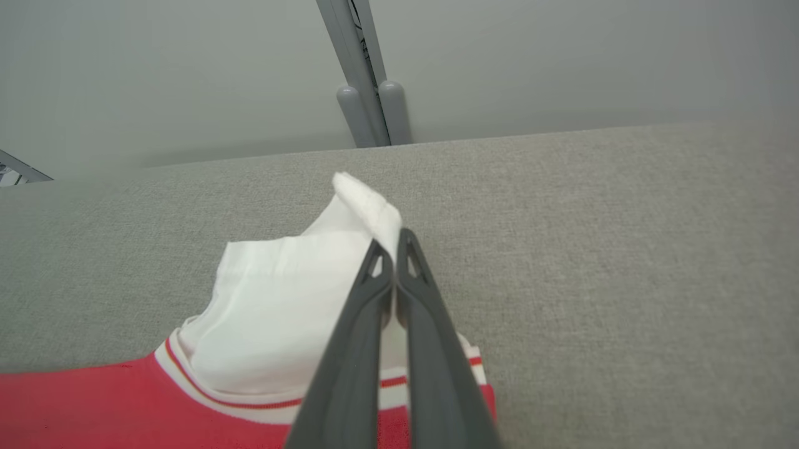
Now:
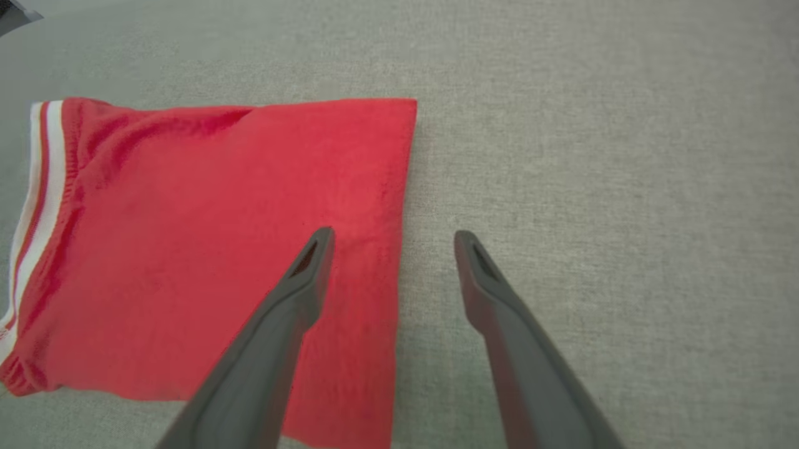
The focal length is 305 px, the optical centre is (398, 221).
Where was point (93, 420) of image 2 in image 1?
out of view
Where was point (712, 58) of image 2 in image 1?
[711, 416]
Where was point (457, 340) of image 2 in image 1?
out of view
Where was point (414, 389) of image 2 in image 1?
out of view
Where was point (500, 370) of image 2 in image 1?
on the gripper
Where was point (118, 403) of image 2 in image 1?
out of view
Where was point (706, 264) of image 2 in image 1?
out of view
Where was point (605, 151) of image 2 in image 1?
out of view
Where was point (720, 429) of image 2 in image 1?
out of view
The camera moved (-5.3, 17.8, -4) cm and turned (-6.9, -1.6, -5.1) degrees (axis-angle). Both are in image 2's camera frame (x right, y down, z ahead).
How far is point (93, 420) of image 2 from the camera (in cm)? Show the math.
Match in image 1: out of view, so can't triangulate
Estimated depth ~ 15.0 cm
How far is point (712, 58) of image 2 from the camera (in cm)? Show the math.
Match in image 1: (711, 416)
Lens distortion: too large to triangulate
Estimated depth ~ 16.8 cm
